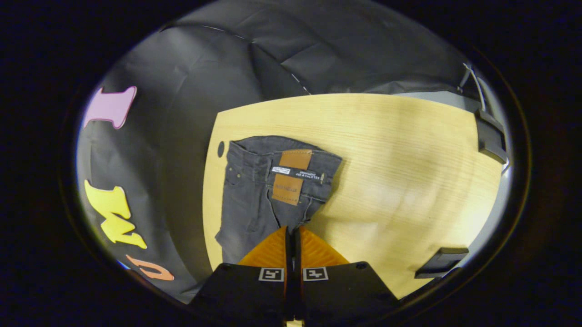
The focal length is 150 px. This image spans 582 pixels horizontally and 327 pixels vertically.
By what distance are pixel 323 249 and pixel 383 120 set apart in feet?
0.512

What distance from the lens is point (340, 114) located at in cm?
16.7

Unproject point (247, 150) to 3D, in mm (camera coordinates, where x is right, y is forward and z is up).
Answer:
(-85, 267, 37)

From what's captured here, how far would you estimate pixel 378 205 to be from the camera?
13.3cm

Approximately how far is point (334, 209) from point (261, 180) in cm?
12.6

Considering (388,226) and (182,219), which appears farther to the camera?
(182,219)

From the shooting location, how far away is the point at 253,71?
1.546 feet

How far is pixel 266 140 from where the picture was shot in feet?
0.777

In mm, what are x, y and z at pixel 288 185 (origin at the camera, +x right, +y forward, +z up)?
(-5, 188, -26)

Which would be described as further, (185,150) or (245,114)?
(185,150)

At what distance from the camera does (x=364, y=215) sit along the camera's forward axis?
14.1 cm

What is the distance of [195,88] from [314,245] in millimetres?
593

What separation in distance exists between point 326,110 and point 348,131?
4.8 cm

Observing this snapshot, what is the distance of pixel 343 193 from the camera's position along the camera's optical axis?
6.30 inches

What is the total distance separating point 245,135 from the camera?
0.988 ft

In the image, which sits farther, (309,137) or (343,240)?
(309,137)

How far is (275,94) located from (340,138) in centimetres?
58.3

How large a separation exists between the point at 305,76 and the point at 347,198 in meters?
0.744

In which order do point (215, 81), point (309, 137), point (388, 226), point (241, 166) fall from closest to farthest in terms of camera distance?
point (388, 226), point (309, 137), point (241, 166), point (215, 81)

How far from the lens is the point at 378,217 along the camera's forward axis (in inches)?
5.12

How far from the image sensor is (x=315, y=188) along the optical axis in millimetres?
165

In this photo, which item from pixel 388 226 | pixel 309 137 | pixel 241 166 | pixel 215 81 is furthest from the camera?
pixel 215 81

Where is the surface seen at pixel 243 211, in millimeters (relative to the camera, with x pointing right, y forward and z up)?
(-93, 260, -98)
